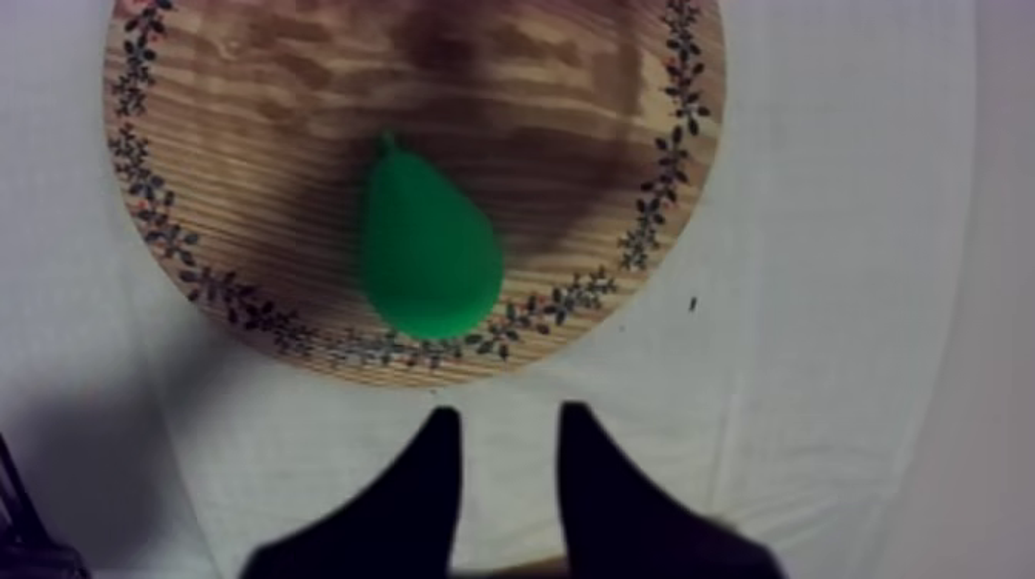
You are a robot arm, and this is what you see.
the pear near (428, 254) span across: 0.071 metres
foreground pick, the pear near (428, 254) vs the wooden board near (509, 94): The pear
